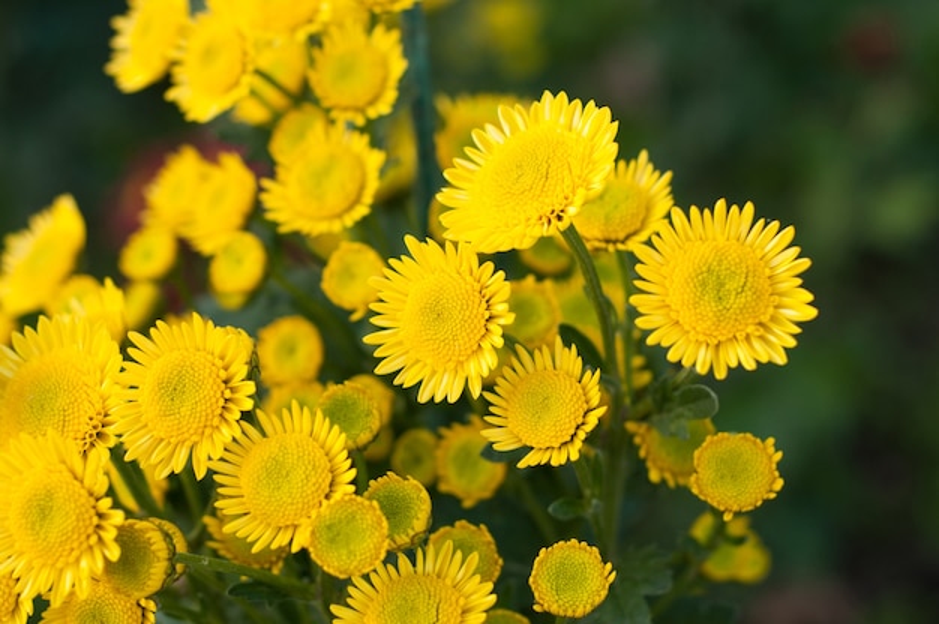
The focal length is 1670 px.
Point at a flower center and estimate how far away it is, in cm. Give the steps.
Pixel: (720, 291)
Edges: (683, 255), (761, 329)
Apparent size = sqrt((761 - 683)^2 + (329 - 255)^2) = 108 px
Physical size: about 1.8 cm
Distance from the camera = focal length * physical size / apparent size = 1670 * 1.8 / 108 = 27.8 cm
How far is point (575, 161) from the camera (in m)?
0.29
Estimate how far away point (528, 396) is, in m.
0.28
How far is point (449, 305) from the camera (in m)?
0.28
